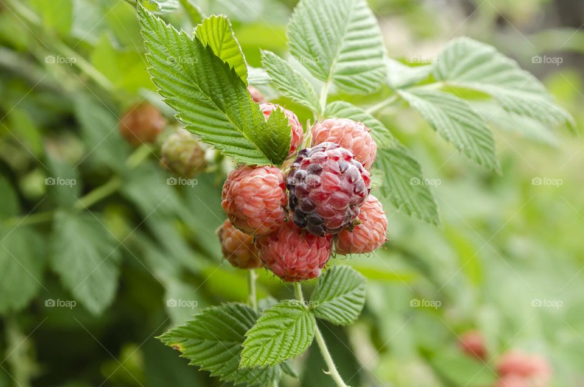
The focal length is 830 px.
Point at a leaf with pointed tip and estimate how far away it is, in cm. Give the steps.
Pixel: (211, 97)
Edges: (138, 14), (279, 163)
Apparent size = sqrt((279 - 138)^2 + (163 - 14)^2) = 205 px
Physical size ≈ 3.1 cm
Depth = focal length * physical size / apparent size = 830 * 3.1 / 205 = 12.6 cm
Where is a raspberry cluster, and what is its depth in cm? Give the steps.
Pixel: (303, 202)
Edges: (232, 263), (375, 144)
Apparent size = sqrt((375 - 232)^2 + (263 - 144)^2) = 186 px
Physical size ≈ 2.8 cm
Depth = focal length * physical size / apparent size = 830 * 2.8 / 186 = 12.5 cm
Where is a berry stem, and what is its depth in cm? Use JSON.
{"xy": [252, 288], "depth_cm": 15.1}
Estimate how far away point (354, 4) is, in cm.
16.9
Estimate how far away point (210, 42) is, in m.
0.13
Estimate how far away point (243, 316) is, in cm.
14.2
